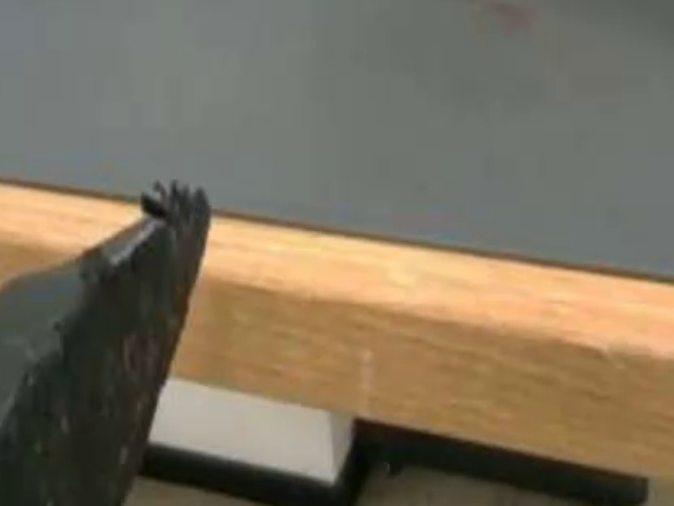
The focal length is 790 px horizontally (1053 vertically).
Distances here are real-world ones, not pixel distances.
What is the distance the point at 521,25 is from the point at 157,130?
0.13m

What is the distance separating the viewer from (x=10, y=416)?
0.08 m

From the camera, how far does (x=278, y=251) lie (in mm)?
185

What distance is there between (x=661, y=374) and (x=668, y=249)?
28mm

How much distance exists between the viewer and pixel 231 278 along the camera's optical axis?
0.18 meters

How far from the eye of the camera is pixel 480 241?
176 mm

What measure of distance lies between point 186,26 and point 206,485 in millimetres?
1046

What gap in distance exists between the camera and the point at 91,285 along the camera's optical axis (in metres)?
0.10

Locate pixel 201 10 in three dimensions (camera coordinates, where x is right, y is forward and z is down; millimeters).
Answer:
(-50, 310, -69)

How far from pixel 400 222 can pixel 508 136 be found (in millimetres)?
45

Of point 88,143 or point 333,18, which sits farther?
point 333,18

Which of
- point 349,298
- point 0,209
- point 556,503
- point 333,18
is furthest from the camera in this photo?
point 556,503

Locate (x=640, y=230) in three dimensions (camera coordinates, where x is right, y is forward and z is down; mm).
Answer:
(70, 172, -4)

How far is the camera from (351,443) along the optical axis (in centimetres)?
121.2

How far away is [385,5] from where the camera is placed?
0.30 m

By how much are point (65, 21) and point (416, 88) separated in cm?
14.4

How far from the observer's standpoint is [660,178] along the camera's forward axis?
0.19 metres

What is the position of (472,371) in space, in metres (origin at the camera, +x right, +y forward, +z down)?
(0.029, 0.164, 0.019)

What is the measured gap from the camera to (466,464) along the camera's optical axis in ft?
3.98

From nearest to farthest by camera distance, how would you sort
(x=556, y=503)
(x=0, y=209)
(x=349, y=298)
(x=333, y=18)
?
(x=349, y=298) → (x=0, y=209) → (x=333, y=18) → (x=556, y=503)

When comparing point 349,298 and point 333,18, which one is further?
point 333,18

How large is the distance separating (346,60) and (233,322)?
0.10 m

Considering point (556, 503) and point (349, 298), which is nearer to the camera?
point (349, 298)
